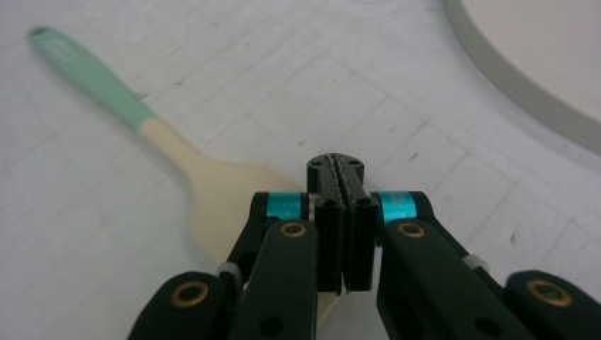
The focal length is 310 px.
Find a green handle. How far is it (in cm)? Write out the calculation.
Location: (67, 55)
Opposite edges: (79, 87), (100, 62)
Span in the image = √((100 − 79)² + (87 − 62)²) = 33 px
Real span ≈ 1.7 cm
Depth = focal length × real span / span in the image = 310 × 1.7 / 33 = 16.0 cm
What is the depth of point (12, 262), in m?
0.116
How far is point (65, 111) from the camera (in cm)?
14.7
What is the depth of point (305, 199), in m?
0.081
